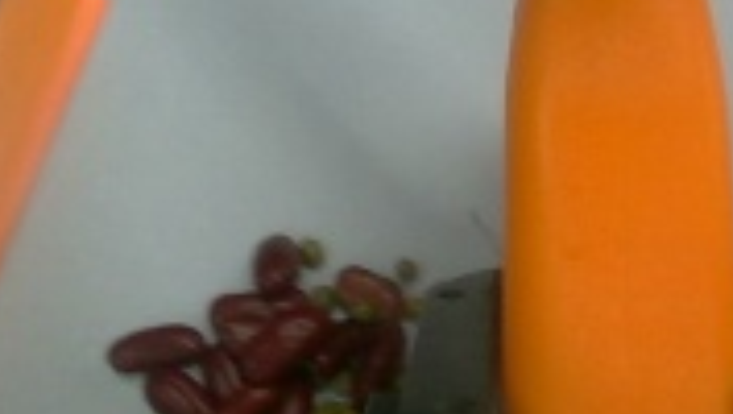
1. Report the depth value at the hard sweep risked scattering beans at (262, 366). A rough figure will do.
6 inches
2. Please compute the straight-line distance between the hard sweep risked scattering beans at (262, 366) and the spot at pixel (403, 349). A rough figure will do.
1 inch
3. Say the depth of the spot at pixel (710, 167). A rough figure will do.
3 inches
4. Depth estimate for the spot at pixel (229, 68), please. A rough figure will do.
7 inches
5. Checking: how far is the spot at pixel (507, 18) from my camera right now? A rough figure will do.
7 inches
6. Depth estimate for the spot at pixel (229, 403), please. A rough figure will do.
6 inches
